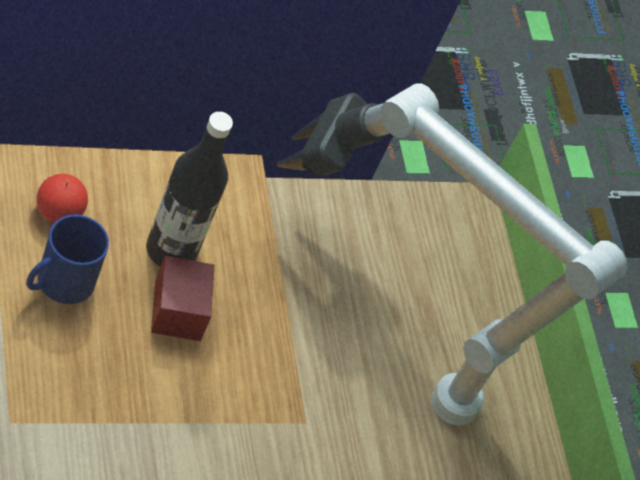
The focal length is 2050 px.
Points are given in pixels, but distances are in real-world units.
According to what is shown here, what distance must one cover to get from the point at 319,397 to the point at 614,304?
3.926ft

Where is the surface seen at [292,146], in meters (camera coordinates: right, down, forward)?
(-0.049, -0.165, 3.620)

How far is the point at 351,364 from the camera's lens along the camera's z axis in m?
2.900

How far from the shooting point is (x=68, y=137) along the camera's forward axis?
348.7 centimetres

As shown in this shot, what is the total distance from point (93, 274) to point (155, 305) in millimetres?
105

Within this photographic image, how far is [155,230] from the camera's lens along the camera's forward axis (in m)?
2.868

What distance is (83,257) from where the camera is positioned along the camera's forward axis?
2863 millimetres

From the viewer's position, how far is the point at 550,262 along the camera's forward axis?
2967mm

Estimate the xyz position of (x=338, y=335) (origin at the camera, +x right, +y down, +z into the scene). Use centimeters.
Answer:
(2.6, 13.6, 292.2)

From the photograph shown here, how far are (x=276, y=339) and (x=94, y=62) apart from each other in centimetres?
68.6

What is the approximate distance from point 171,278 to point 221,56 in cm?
65.9

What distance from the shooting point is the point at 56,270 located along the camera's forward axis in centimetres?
277.2

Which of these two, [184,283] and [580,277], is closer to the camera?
[580,277]

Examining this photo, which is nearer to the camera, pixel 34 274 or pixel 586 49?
pixel 34 274

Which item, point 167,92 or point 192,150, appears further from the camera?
point 167,92

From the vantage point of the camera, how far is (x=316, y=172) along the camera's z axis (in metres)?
2.821

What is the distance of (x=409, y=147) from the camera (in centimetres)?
398.8
